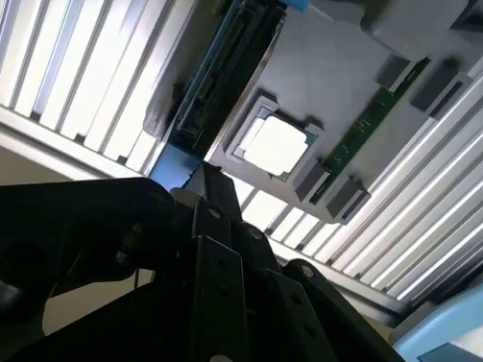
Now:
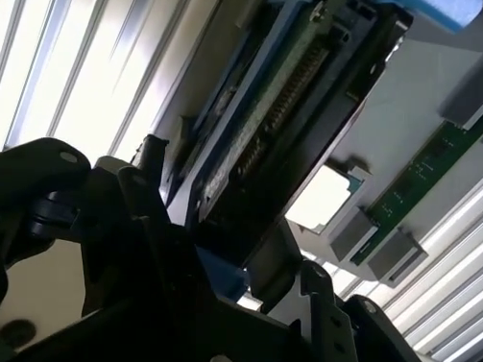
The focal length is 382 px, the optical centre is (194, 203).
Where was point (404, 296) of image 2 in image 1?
[360, 237]
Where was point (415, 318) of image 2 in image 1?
[371, 256]
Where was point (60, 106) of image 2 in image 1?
[77, 77]
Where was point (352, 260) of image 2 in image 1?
[311, 201]
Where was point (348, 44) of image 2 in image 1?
[253, 20]
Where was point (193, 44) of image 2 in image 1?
[181, 27]
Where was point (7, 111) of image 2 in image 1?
[35, 82]
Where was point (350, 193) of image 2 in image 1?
[307, 145]
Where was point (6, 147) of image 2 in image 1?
[34, 111]
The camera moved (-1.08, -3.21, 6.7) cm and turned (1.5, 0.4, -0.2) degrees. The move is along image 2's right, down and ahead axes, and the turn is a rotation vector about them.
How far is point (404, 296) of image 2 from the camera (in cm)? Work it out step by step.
Same point in image 1: (360, 237)
Lens distortion: small
Without the rotation = (360, 237) rotated by (-1.5, -0.4, 0.2) degrees = (357, 248)
Disparity in y = 248 - 296 = -48 px
Pixels from centre = 248 - 203 = 45 px
Depth = (focal length × move down - pixels from centre × move ahead) / disparity = (382 × (-3.21) - 45 × 6.7) / (-48) = (-1226.22 - 301.5) / (-48) = -1527.72 / (-48) = 31.8 cm
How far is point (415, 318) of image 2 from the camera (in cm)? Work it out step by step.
Same point in image 1: (371, 256)
Lens distortion: small
Without the rotation = (371, 256) rotated by (-1.5, -0.4, 0.2) degrees = (368, 267)
Disparity in y = 267 - 318 = -51 px
Pixels from centre = 267 - 203 = 64 px
Depth = (focal length × move down - pixels from centre × move ahead) / disparity = (382 × (-3.21) - 64 × 6.7) / (-51) = (-1226.22 - 428.8) / (-51) = -1655.02 / (-51) = 32.5 cm
